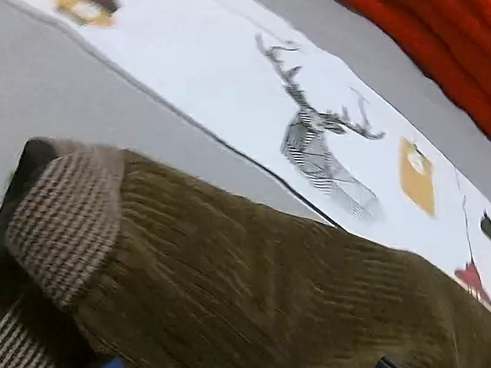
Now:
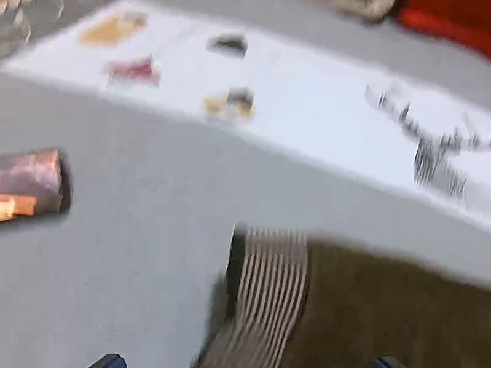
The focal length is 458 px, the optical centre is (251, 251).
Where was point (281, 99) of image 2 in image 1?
[152, 16]
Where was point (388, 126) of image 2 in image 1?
[269, 81]
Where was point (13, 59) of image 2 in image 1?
out of view
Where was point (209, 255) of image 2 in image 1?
out of view
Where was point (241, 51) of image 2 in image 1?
out of view
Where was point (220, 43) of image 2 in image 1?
out of view
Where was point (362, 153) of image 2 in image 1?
[225, 103]
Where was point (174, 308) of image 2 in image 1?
out of view
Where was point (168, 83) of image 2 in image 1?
out of view
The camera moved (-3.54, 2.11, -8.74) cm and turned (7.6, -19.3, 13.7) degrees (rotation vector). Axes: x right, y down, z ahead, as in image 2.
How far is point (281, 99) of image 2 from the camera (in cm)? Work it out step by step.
Match in image 1: (152, 16)
Lens distortion: too large to triangulate
Depth by eye ≈ 50.9 cm
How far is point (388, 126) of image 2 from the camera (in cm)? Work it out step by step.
Match in image 1: (269, 81)
Lens distortion: too large to triangulate
Depth by eye ≈ 51.1 cm
